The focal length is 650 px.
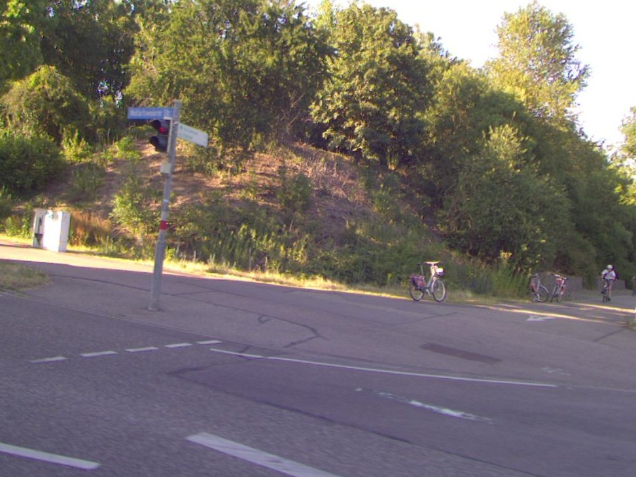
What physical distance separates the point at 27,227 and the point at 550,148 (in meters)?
29.3

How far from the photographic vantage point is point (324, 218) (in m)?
25.1

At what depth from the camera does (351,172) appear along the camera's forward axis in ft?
112

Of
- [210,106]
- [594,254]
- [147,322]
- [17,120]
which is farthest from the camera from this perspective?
[594,254]

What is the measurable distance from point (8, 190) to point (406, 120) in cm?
1956

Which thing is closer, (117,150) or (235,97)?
(235,97)

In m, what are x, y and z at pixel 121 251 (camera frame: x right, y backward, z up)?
(-6.40, -20.67, -0.41)

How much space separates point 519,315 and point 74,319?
13.3m

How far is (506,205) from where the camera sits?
28986 mm

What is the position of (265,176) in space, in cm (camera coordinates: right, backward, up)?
(-222, -2727, 254)

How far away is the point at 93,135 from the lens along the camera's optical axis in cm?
2937

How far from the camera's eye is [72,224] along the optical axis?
21.0 m

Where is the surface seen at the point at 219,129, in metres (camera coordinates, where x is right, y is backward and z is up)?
(-3.94, -25.57, 4.18)

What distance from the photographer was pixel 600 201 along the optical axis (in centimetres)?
6243

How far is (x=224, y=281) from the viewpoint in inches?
647

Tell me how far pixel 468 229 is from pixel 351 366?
70.8 ft

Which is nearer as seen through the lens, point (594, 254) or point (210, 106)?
point (210, 106)

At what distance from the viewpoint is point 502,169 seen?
99.7 ft

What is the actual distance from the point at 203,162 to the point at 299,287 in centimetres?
795

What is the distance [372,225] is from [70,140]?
13813 millimetres

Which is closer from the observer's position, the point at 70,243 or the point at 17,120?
the point at 70,243

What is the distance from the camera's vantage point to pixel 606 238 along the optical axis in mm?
63878

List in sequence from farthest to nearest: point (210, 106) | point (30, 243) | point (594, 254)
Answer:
point (594, 254), point (210, 106), point (30, 243)
